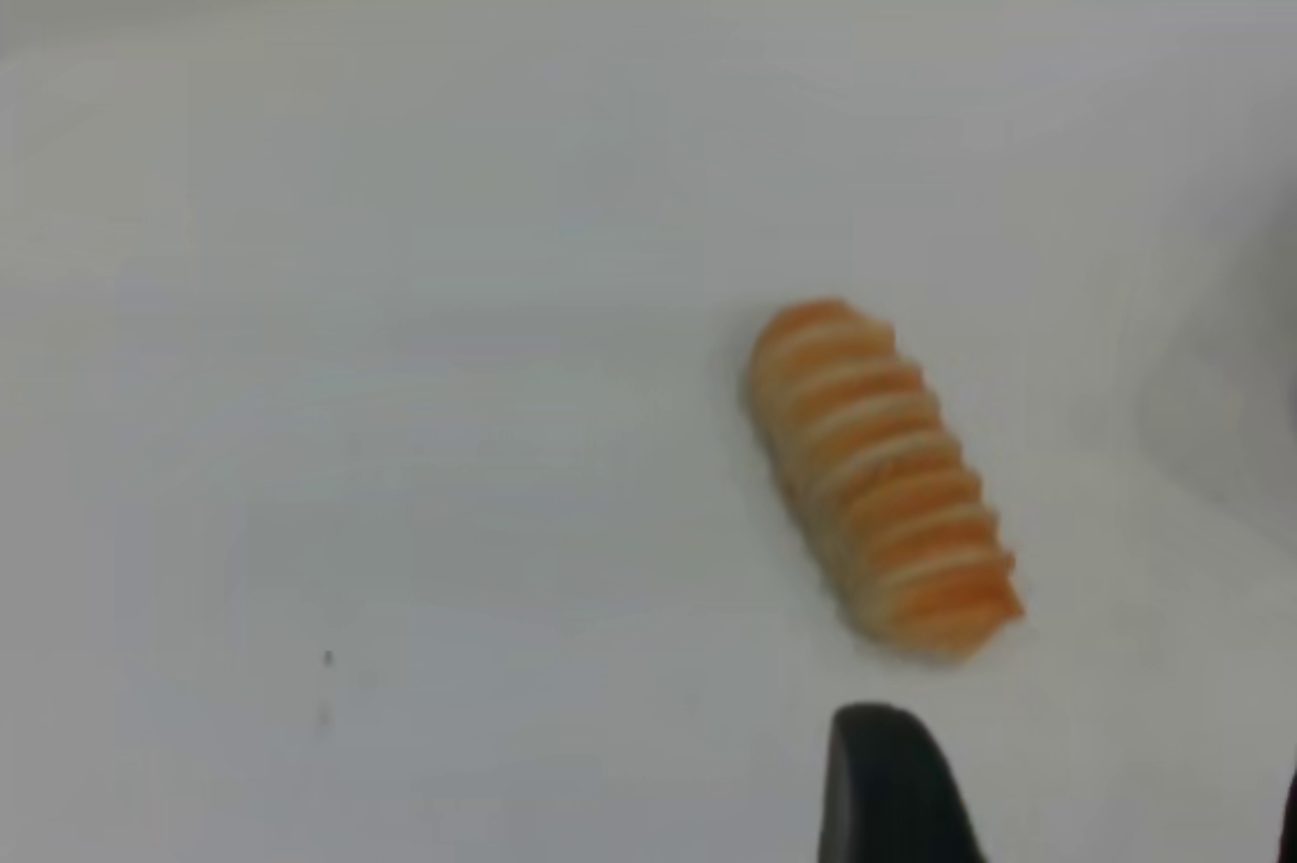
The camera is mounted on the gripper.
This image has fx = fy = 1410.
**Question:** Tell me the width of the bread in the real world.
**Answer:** Around 2.6 inches across.

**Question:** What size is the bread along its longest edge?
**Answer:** Around 5.8 inches, longest side.

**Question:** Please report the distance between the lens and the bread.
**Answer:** Approximately 19.9 inches.

